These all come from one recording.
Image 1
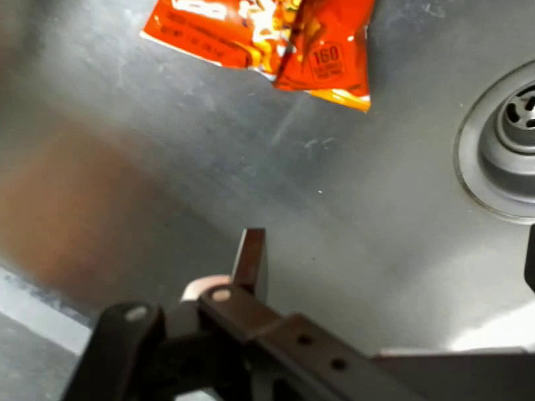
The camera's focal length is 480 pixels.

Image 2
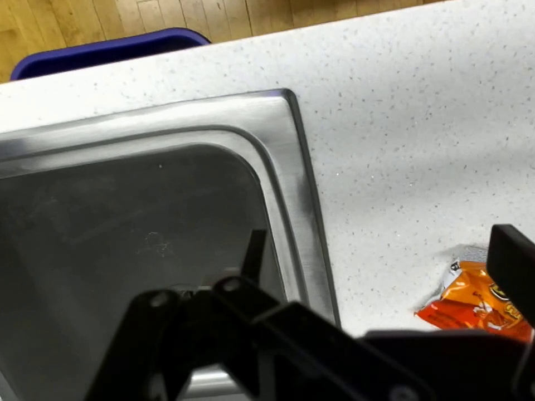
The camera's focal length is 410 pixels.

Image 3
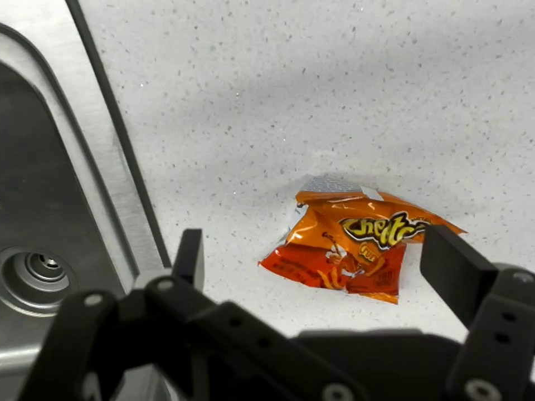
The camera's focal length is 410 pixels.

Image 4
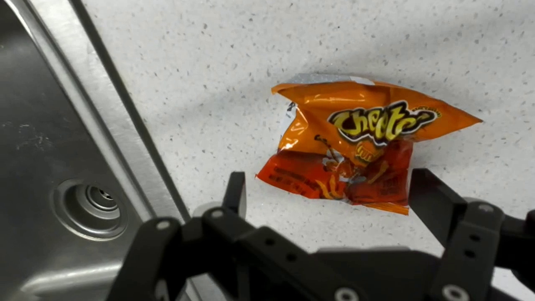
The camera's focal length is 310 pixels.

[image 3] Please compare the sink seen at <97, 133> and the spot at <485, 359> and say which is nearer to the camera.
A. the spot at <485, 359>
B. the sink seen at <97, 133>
A
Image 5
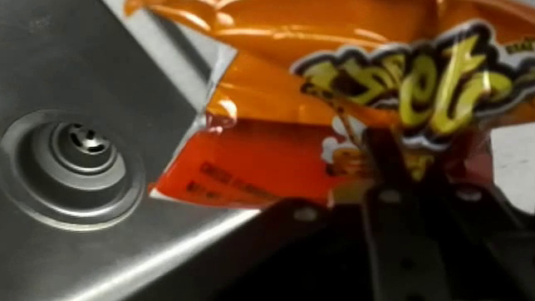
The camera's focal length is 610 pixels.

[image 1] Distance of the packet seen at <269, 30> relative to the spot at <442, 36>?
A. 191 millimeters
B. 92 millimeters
B
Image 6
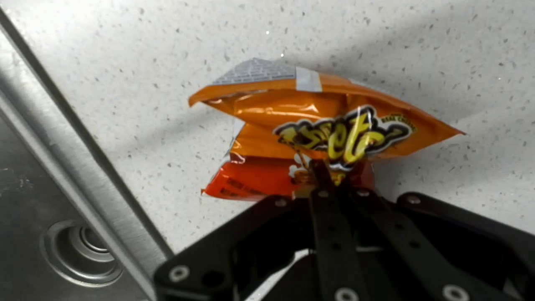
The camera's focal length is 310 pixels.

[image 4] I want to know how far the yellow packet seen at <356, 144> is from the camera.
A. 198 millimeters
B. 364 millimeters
A
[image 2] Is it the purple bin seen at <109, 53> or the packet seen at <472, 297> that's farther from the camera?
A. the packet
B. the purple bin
B
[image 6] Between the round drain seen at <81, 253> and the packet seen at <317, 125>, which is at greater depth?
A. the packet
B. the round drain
B
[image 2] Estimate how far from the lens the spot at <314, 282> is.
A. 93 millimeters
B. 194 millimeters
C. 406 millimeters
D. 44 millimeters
C
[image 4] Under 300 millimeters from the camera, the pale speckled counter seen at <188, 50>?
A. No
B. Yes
B
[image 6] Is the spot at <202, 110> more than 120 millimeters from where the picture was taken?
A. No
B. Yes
B
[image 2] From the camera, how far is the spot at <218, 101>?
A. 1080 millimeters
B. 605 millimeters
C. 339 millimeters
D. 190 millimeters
C
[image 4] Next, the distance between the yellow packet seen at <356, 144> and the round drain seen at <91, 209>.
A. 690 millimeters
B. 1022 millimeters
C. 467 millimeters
C
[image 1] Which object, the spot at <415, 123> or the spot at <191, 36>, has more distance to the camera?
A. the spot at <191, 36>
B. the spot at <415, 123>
B
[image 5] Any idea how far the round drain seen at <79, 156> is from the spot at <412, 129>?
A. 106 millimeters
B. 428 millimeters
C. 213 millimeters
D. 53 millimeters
B
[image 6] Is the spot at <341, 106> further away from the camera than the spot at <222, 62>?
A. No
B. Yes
A
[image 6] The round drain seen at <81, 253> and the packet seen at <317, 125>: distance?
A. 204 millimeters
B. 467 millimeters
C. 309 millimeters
B
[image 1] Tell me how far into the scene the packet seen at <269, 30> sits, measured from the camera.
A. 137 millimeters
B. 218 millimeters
B
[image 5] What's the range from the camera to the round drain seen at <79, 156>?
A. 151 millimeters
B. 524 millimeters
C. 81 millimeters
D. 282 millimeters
B
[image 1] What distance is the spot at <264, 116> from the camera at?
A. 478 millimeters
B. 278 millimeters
B
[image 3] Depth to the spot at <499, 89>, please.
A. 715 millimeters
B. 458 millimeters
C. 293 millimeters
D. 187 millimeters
C
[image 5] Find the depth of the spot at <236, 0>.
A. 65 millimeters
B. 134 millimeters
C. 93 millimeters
B
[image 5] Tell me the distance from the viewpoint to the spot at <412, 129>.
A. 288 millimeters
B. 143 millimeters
B
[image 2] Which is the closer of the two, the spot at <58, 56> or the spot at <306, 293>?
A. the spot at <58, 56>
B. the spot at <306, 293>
B
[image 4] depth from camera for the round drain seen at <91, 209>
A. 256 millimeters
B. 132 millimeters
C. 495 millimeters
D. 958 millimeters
C
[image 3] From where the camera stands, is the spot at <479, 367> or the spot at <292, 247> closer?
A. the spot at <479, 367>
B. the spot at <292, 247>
A
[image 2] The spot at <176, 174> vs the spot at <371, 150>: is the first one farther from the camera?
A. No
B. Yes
B
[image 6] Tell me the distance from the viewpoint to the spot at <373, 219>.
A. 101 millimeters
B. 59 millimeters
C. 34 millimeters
A
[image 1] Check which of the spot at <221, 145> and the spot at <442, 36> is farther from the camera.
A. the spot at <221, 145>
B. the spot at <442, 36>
A
